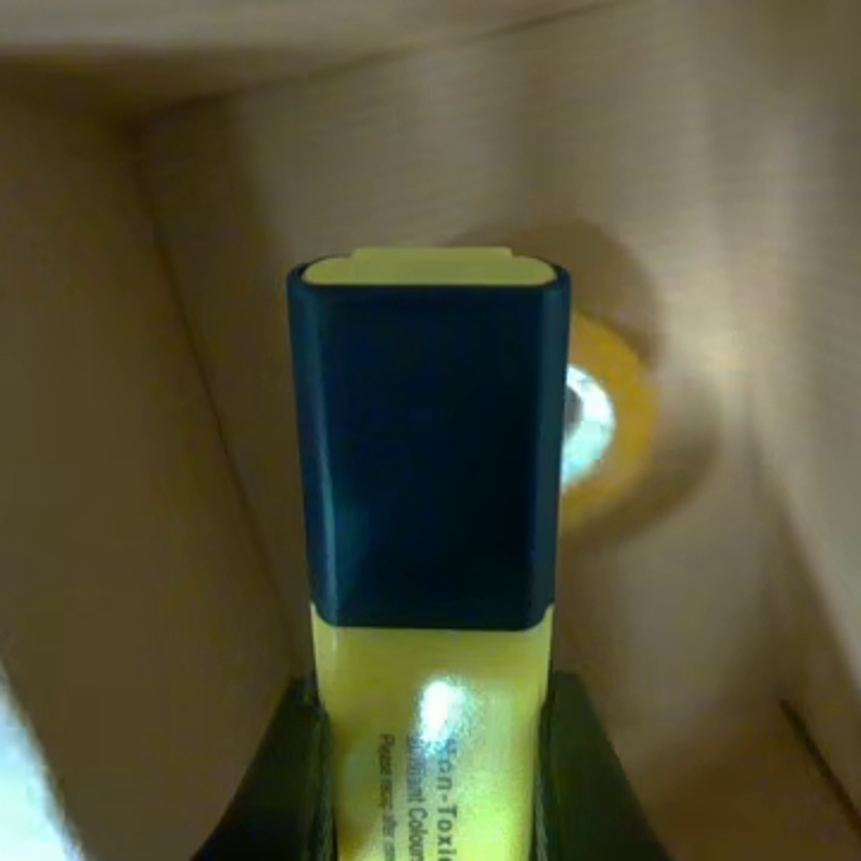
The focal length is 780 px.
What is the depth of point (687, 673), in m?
0.21
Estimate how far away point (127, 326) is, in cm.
16.3
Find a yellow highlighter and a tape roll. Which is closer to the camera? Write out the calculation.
Yellow highlighter: pixel (429, 326), depth ~ 6.4 cm
Tape roll: pixel (608, 383), depth ~ 17.7 cm
Compare the depths: 6.4 < 17.7
Answer: yellow highlighter
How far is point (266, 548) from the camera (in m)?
0.21
